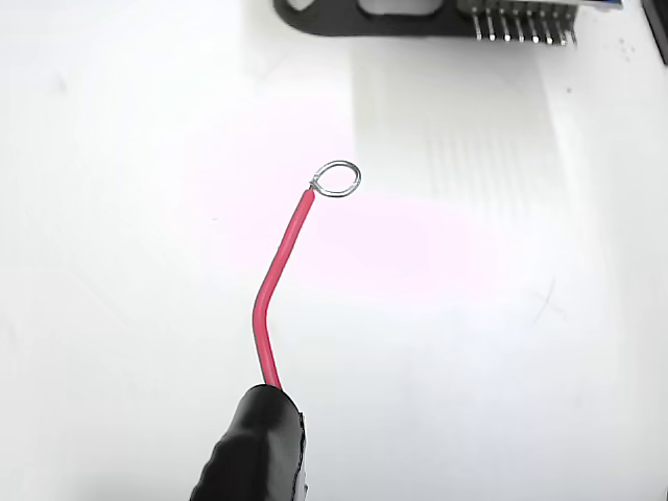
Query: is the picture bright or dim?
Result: it's very bright, with the white surface looking washed out in places.
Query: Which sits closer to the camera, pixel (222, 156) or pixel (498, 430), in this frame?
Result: pixel (498, 430)
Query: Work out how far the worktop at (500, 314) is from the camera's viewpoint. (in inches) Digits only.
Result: 10.6
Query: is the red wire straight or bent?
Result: it's bent partway along its length.
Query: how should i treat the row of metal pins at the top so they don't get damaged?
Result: gently, without bending them
